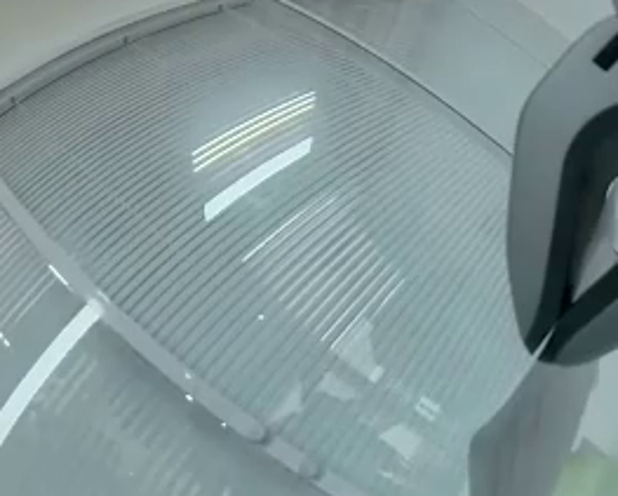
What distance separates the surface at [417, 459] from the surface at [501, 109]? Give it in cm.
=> Around 119.5 cm
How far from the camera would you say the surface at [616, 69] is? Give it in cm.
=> Around 8.2 cm
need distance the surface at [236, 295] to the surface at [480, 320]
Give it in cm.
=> Around 47.1 cm
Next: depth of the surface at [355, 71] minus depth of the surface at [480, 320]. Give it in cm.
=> Around 45.5 cm
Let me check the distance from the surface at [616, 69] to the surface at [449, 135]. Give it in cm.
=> Around 101.5 cm
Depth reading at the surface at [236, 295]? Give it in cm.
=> Around 65.3 cm
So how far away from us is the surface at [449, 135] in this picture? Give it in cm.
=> Around 101.1 cm
